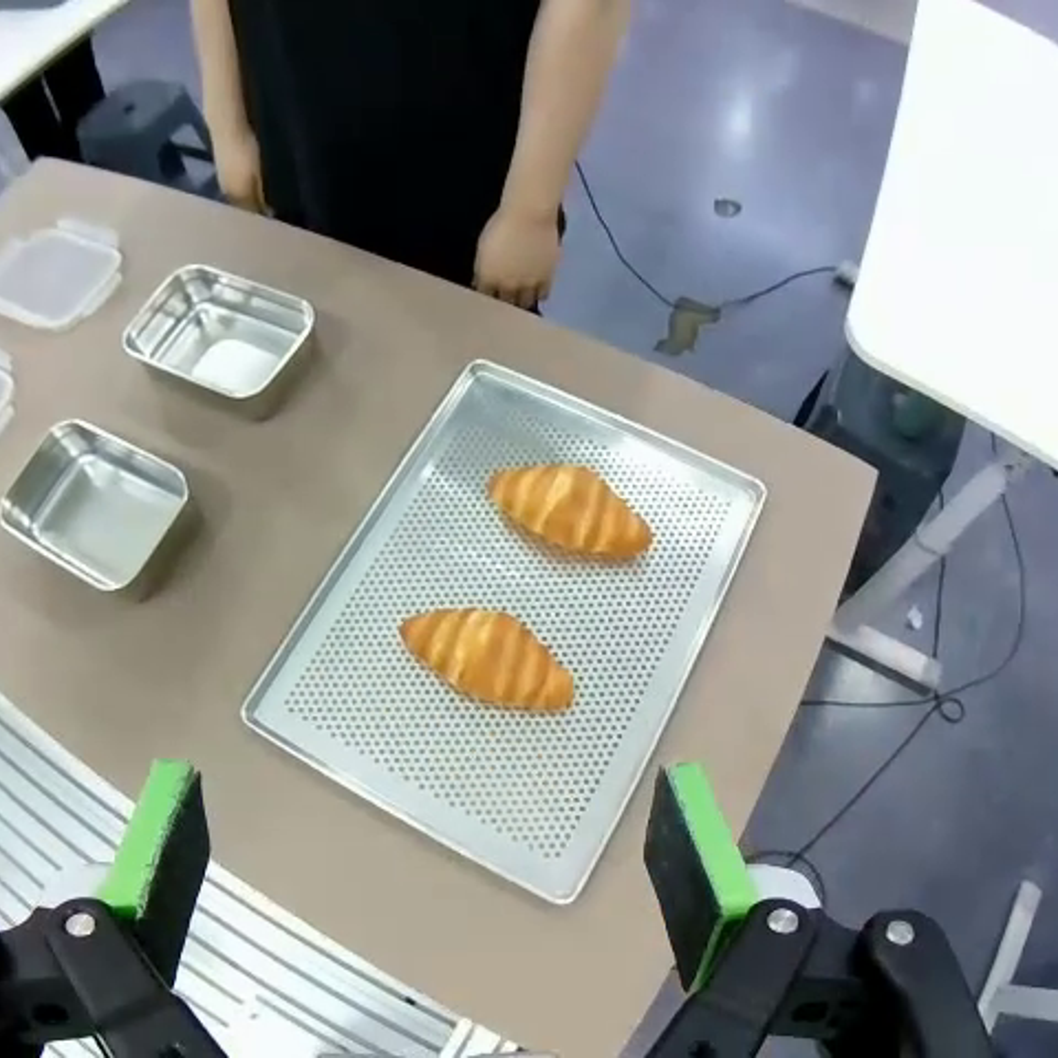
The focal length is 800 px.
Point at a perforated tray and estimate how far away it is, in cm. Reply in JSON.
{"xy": [523, 792], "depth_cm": 60.0}
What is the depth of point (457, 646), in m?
0.609
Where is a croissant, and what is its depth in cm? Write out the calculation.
Position in the image: (483, 651)
Endpoints: (413, 617), (572, 697)
Size in the image = sqrt((572 - 413)^2 + (697 - 617)^2) = 178 px
True size ≈ 14.1 cm
Distance = focal length * true size / size in the image = 800 * 14.1 / 178 = 63.4 cm
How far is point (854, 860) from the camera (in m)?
1.315
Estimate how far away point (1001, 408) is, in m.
0.702
